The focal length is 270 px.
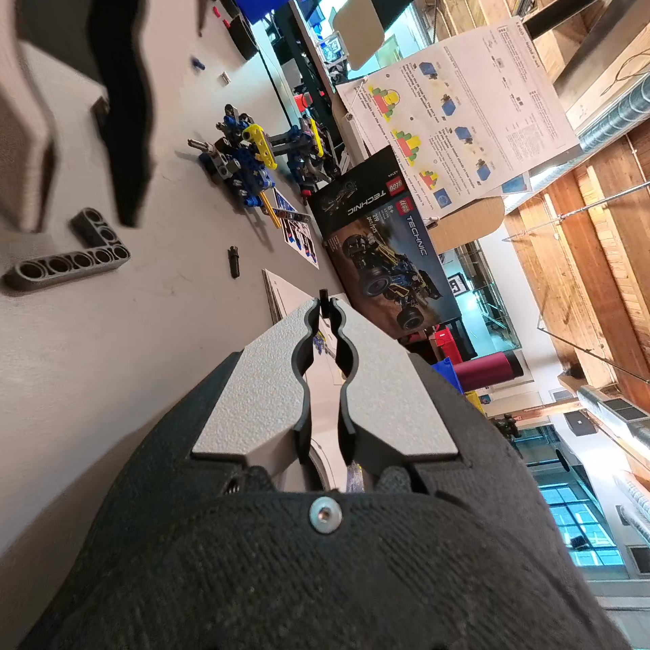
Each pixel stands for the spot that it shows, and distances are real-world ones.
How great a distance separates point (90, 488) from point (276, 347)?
0.07 m

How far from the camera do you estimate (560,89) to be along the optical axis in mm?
2843

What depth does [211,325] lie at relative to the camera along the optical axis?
0.15 m

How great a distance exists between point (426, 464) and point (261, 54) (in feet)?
2.46

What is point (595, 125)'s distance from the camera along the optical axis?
251.2 cm

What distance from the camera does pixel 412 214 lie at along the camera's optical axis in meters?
0.38

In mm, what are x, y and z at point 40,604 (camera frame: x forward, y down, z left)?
(68, 69, 71)

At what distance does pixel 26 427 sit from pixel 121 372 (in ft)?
0.10

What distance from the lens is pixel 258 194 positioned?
23.1 cm

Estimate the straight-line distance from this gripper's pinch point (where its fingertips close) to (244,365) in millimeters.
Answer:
74

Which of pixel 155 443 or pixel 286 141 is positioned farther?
pixel 286 141

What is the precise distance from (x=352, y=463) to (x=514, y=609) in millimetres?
178

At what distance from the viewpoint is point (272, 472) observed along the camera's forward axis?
2.82 inches

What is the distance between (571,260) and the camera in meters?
4.49

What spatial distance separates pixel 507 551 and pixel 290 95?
853 millimetres

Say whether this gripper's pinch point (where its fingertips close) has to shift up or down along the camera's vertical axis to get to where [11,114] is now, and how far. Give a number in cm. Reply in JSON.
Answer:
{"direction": "up", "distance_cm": 2.7}

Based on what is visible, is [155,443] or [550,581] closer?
[550,581]

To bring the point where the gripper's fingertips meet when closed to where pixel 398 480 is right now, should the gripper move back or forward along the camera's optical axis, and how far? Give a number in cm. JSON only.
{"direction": "back", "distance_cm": 9.5}

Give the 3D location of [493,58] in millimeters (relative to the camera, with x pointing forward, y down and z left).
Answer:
(518, -507, -320)

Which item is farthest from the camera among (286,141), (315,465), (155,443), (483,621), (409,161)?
(409,161)

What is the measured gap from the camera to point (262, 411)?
0.241ft

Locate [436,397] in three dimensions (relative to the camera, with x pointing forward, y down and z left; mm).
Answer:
(78, 21, -32)

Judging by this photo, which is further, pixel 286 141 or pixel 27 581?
pixel 286 141

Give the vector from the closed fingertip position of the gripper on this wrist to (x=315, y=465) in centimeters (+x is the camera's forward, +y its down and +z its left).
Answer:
(3.7, 11.2, 0.6)

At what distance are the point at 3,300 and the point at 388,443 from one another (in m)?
0.12

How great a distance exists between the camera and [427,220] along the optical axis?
1.575 feet

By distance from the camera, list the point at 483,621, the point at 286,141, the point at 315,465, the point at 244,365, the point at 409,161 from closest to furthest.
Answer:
the point at 483,621 → the point at 244,365 → the point at 315,465 → the point at 286,141 → the point at 409,161
